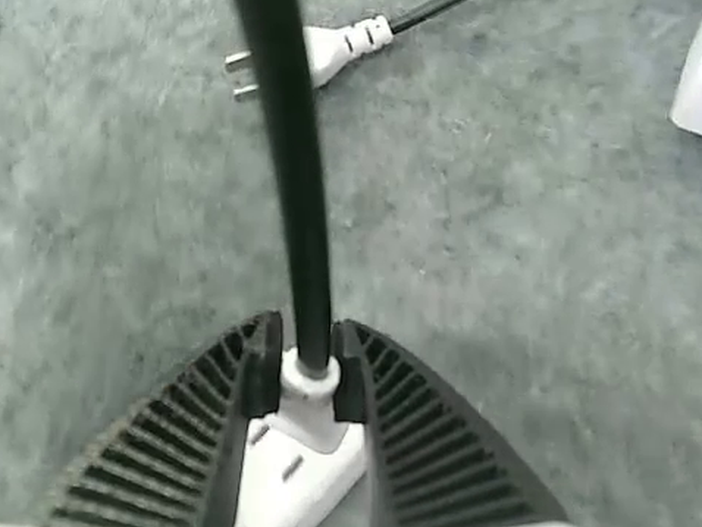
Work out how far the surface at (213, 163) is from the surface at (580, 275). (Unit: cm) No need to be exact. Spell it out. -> Twelve centimetres
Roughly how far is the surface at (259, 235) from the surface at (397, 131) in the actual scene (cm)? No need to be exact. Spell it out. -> Five centimetres
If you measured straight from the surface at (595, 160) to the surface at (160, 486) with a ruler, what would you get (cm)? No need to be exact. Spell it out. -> Sixteen centimetres
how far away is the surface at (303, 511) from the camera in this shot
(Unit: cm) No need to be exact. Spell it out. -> Seventeen centimetres
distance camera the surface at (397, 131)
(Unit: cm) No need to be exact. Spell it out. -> Twenty-one centimetres
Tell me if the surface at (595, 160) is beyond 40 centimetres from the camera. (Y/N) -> N
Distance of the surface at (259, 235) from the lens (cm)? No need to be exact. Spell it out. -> Twenty centimetres
